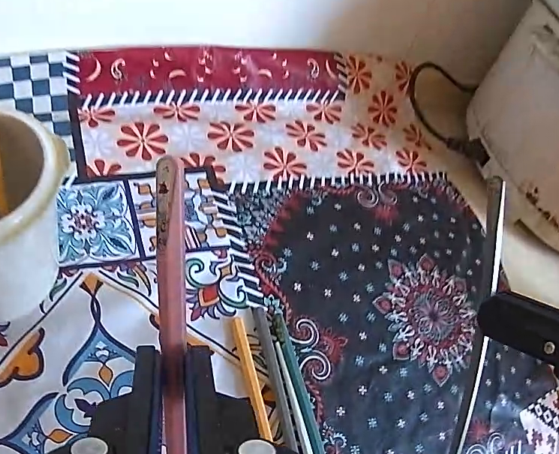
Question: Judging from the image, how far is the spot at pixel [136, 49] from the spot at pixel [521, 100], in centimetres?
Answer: Approximately 36.1 cm

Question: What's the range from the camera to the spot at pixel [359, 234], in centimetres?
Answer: Approximately 36.0 cm

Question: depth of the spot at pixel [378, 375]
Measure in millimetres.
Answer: Approximately 292 mm

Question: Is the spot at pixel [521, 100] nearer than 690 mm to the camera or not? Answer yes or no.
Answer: Yes

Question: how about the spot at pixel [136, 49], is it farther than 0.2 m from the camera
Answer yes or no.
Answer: Yes

